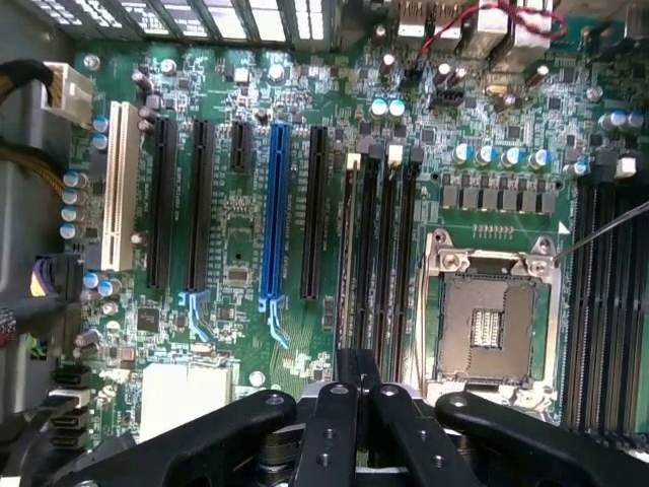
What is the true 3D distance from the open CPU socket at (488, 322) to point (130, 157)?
20.7 centimeters.
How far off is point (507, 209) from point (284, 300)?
12.7 centimeters.
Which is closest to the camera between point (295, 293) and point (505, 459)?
Point (505, 459).
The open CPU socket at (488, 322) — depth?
21.3 centimeters.
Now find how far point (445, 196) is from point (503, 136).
4.7 centimeters.
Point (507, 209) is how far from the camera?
20.7 centimeters.
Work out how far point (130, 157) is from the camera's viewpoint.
20.6 centimeters.
